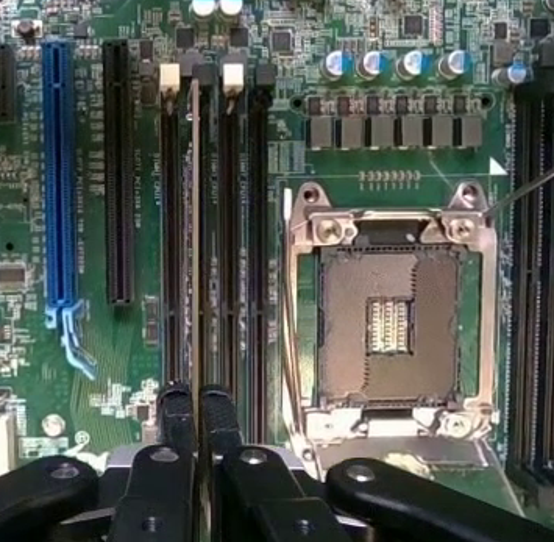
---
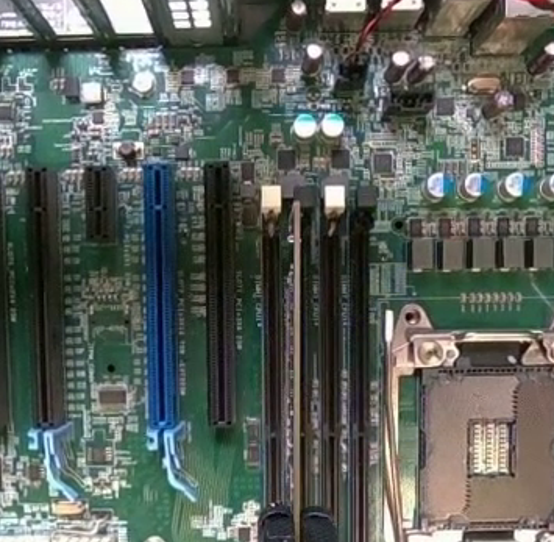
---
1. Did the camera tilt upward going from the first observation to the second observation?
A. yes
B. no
A
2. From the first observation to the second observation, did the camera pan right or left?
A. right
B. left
B
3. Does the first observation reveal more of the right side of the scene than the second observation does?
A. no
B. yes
B
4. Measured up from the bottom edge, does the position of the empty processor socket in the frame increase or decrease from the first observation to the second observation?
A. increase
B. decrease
B
